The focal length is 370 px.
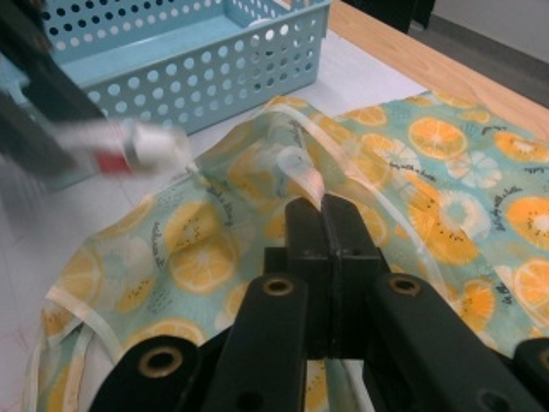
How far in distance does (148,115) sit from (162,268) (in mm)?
133

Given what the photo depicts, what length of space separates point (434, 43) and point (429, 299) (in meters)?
1.882

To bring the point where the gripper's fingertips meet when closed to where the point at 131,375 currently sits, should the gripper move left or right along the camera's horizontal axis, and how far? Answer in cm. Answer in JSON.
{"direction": "left", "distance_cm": 3.3}

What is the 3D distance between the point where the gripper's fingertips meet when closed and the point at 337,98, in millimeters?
286

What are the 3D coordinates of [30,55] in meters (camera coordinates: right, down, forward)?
(-0.107, -0.066, 0.165)

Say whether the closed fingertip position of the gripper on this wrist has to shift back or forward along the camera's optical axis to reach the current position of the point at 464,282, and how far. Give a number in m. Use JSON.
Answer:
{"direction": "forward", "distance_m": 0.112}

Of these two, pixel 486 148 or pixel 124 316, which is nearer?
pixel 124 316

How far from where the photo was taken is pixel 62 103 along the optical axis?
6.50 inches

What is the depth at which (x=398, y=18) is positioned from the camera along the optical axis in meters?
1.378

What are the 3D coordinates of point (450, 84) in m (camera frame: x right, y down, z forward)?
(0.196, -0.135, 0.408)

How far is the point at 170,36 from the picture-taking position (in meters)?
0.453

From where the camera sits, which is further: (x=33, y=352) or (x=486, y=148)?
(x=486, y=148)

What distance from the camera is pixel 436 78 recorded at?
1.365 ft

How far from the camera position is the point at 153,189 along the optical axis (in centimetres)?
30.3

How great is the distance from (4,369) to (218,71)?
0.251 metres

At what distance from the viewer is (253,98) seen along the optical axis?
1.157ft

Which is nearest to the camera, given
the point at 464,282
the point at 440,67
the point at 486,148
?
the point at 464,282

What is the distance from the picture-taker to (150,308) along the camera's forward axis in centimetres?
23.2

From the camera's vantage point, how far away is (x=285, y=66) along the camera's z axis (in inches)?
13.64

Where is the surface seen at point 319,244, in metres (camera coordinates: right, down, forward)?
(0.011, 0.009, 0.086)

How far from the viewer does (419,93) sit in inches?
14.15

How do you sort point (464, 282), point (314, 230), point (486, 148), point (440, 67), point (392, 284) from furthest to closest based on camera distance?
point (440, 67) > point (486, 148) > point (464, 282) > point (314, 230) > point (392, 284)

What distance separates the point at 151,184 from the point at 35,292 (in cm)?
11.1

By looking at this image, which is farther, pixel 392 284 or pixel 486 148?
pixel 486 148

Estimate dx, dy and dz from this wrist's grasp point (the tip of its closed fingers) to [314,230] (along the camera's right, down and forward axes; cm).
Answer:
(-0.2, 0.0, -2.0)

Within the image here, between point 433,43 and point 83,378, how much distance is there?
6.069 feet

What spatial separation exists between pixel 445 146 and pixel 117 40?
378 mm
